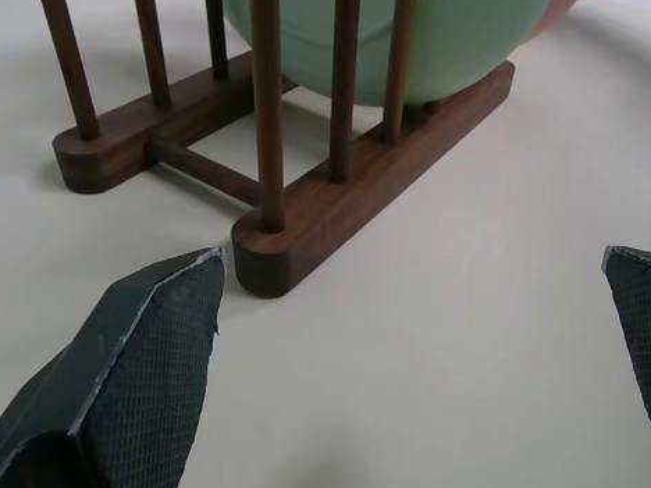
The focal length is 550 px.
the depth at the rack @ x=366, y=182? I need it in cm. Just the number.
18.9
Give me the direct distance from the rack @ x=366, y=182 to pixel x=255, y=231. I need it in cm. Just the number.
4.6
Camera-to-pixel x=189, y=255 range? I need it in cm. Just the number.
9.5
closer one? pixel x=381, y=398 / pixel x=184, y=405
pixel x=184, y=405
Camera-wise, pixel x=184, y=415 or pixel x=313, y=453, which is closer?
pixel x=184, y=415
